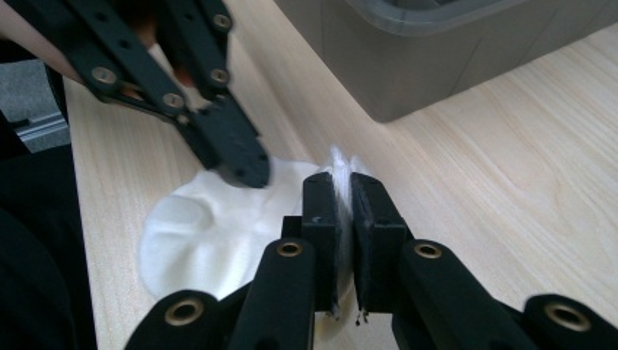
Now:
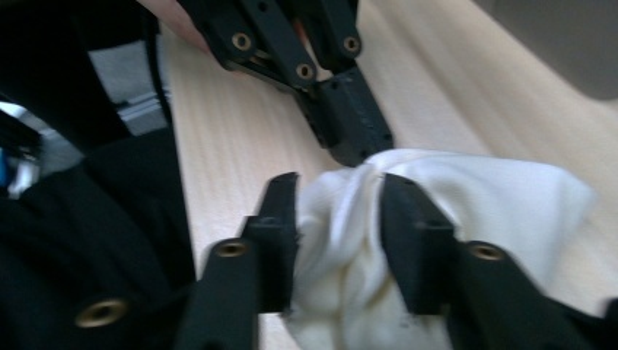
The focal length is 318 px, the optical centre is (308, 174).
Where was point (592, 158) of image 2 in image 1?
[371, 159]
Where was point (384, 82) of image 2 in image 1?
[245, 108]
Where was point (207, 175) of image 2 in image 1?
[99, 182]
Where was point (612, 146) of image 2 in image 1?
[383, 151]
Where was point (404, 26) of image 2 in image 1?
[264, 67]
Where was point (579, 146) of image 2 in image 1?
[365, 152]
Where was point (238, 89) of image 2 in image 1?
[129, 112]
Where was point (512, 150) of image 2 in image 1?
[325, 156]
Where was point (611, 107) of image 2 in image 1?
[386, 126]
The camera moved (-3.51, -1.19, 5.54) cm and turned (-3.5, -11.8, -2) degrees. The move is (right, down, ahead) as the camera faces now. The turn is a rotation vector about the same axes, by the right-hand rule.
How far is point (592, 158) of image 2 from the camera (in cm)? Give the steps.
In image 1: (371, 159)
Lens distortion: small
Corrected for the turn = (371, 159) rotated by (3.5, 11.8, 2) degrees = (444, 141)
Disparity in x = 444 - 592 = -148 px
Pixels from centre = 444 - 308 = 136 px
Depth = (focal length * move right - pixels from centre * move ahead) / disparity = (318 * (-3.51) - 136 * 5.54) / (-148) = (-1116.18 - 753.44) / (-148) = -1869.62 / (-148) = 12.6 cm
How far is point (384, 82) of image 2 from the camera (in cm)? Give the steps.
In image 1: (245, 108)
Lens distortion: small
Corrected for the turn = (245, 108) rotated by (3.5, 11.8, 2) degrees = (314, 88)
Disparity in x = 314 - 384 = -70 px
Pixels from centre = 314 - 308 = 6 px
Depth = (focal length * move right - pixels from centre * move ahead) / disparity = (318 * (-3.51) - 6 * 5.54) / (-70) = (-1116.18 - 33.24) / (-70) = -1149.42 / (-70) = 16.4 cm
